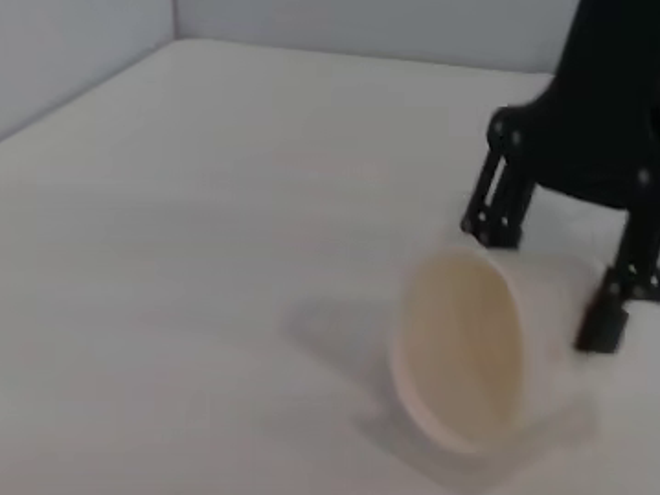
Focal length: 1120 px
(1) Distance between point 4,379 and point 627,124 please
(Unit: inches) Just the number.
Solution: 10.8
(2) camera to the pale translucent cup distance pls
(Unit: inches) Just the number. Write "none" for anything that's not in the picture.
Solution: 16.8
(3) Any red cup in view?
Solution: No.
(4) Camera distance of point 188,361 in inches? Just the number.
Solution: 19.4
